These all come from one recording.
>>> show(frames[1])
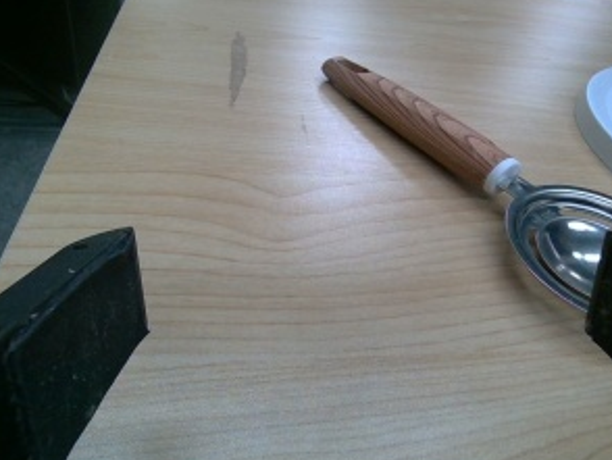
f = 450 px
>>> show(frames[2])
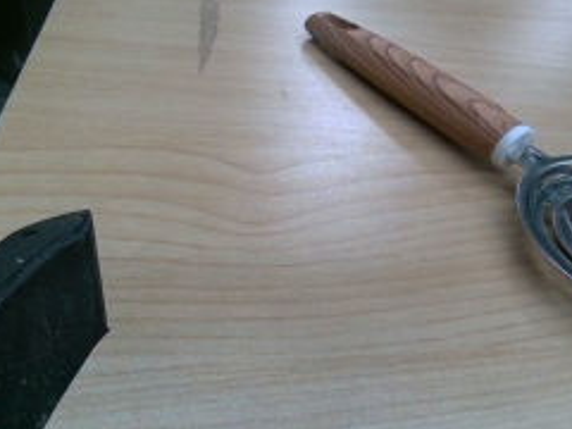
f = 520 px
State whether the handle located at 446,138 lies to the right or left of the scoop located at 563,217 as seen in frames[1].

left

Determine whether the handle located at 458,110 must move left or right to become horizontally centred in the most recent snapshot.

left

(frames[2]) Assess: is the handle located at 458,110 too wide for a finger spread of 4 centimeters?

no

